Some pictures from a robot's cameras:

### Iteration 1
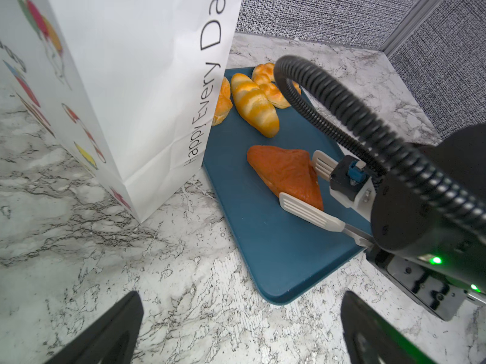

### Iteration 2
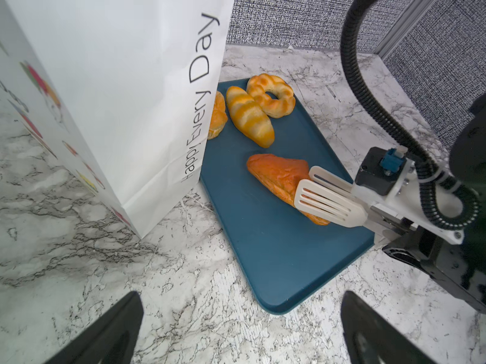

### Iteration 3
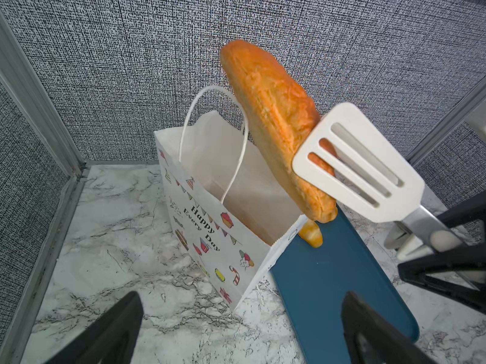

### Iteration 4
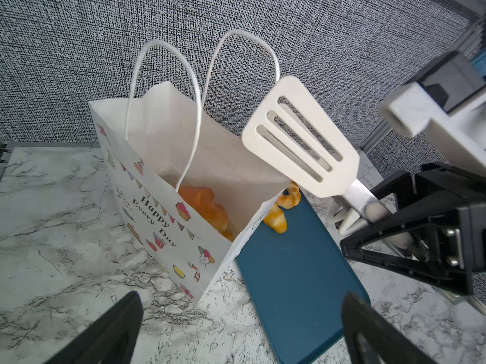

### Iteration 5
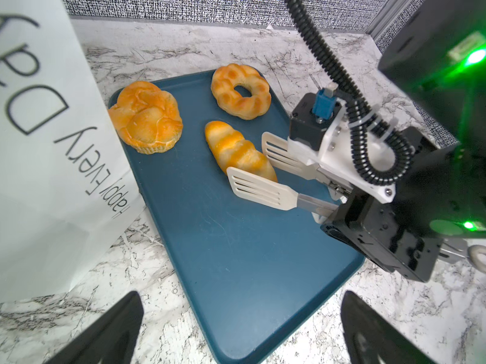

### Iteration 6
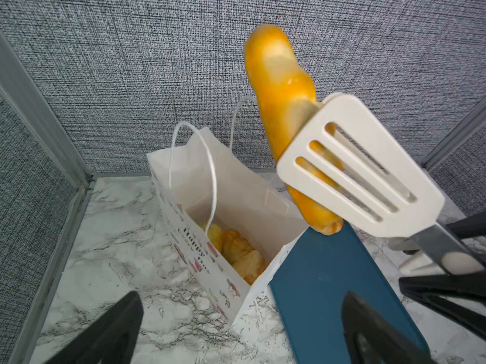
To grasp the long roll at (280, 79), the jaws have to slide right.
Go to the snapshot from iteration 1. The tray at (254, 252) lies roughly 0.193 m from the fingertips.
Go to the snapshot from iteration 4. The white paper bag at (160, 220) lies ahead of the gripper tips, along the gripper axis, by 0.151 m.
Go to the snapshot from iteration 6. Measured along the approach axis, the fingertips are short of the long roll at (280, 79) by 0.068 m.
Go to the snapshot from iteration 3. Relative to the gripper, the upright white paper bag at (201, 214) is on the left.
